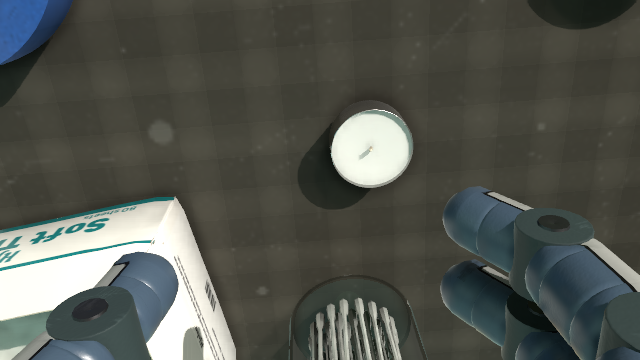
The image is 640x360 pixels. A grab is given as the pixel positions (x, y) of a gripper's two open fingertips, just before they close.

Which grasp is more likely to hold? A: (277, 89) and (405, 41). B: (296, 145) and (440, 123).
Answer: B

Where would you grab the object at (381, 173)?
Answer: [[309, 163], [429, 117]]

